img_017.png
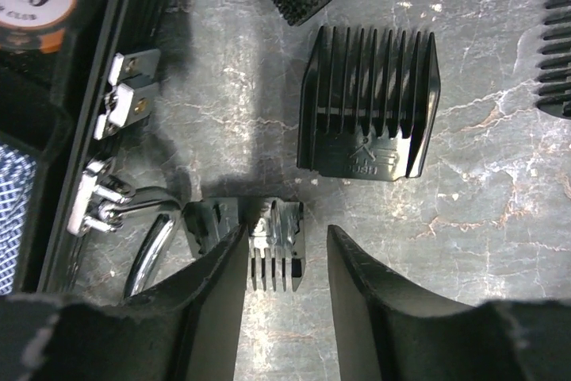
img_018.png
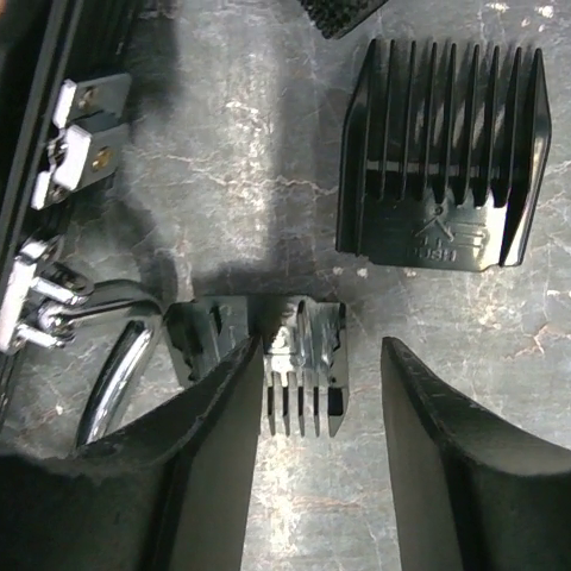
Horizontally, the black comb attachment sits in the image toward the right.
